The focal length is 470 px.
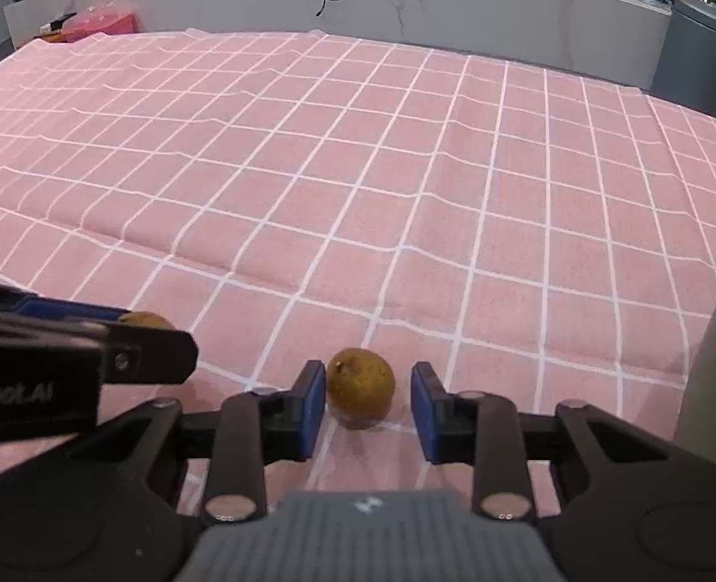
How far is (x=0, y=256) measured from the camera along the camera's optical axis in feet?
0.780

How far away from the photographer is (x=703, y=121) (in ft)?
1.135

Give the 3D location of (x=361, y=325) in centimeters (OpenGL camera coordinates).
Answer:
(0.1, -1.5, -20.3)

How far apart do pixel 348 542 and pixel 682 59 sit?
59.30 inches

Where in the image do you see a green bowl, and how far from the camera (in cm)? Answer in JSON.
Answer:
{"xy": [714, 372], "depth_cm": 11.1}

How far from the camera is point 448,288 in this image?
217 mm

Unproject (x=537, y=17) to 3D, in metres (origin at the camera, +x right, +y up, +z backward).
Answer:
(0.574, 0.867, -1.233)

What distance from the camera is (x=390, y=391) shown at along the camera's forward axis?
0.166 meters

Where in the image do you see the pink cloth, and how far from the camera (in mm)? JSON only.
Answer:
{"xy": [376, 166], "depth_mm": 283}

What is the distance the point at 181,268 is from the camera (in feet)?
0.748

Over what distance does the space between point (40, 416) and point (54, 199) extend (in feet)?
0.850

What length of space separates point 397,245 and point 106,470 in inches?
7.53

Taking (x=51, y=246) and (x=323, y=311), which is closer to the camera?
(x=323, y=311)

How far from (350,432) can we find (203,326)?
83 mm

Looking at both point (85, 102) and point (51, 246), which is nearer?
point (51, 246)

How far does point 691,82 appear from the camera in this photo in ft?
3.320

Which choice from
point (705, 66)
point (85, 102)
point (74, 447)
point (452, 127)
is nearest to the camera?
point (74, 447)

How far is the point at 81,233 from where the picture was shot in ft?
0.814

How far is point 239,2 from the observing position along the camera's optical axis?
1.440 m
